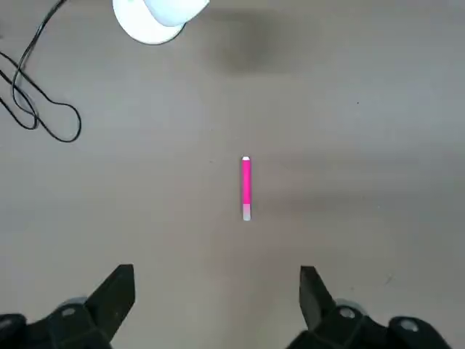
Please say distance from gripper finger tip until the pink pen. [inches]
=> 16.9
